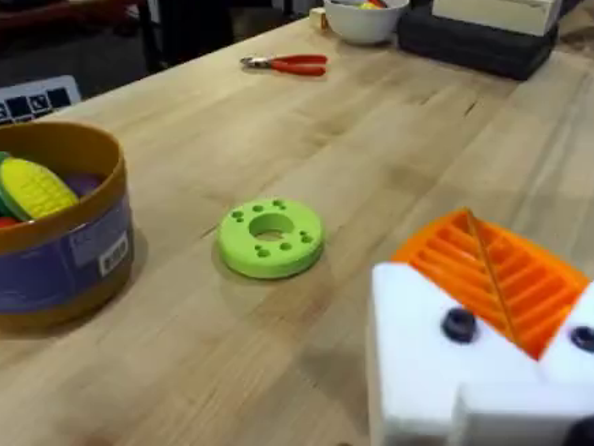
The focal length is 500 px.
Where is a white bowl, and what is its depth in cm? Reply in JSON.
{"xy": [365, 14], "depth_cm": 80.5}
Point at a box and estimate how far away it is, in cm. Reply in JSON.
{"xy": [496, 3], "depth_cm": 77.4}
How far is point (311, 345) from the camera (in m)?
0.35
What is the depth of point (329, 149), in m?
0.57
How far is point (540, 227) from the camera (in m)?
0.47
